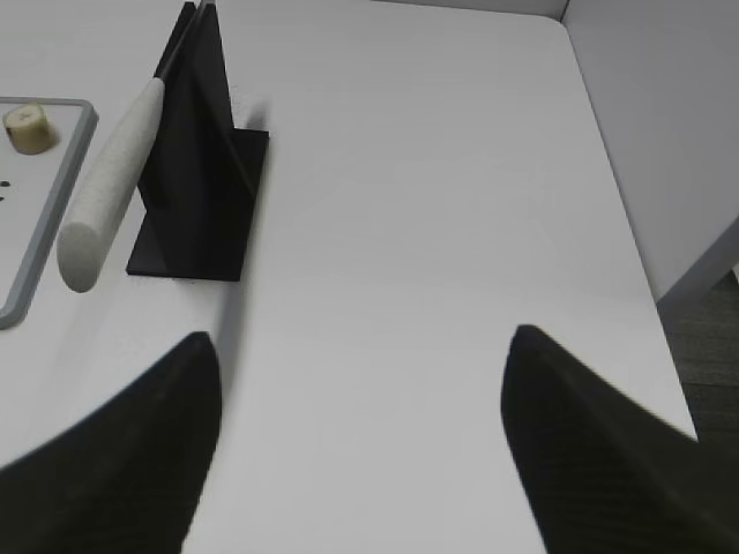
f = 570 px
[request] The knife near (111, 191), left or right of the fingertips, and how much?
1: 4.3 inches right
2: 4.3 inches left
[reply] 2: 4.3 inches left
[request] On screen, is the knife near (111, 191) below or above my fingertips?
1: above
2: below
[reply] 1: above
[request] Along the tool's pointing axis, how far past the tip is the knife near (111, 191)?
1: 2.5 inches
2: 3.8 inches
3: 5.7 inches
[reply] 3: 5.7 inches
